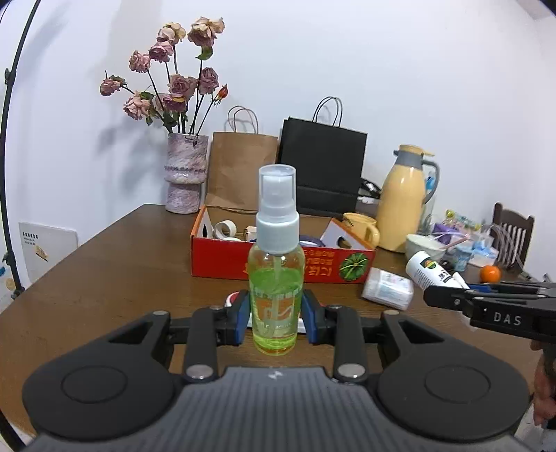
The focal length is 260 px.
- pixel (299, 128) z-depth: 71.3 cm
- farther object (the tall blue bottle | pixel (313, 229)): no tall blue bottle in view
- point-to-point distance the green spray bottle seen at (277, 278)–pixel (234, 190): 68.4 cm
